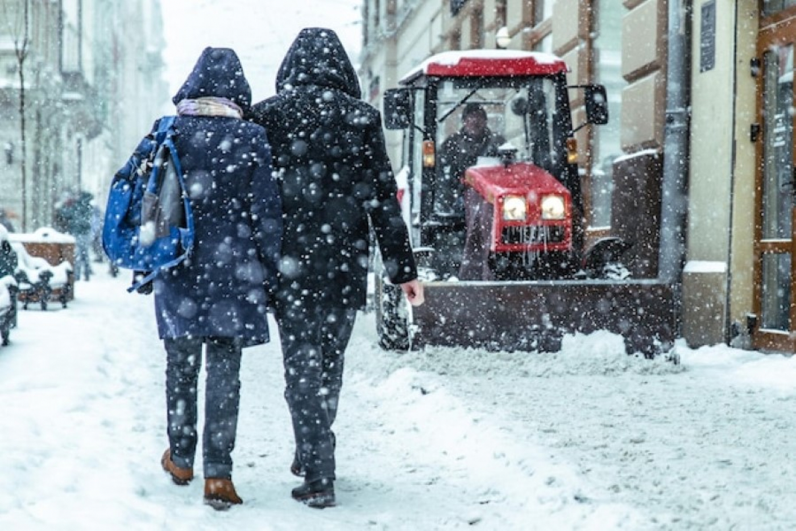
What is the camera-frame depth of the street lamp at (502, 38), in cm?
975.8
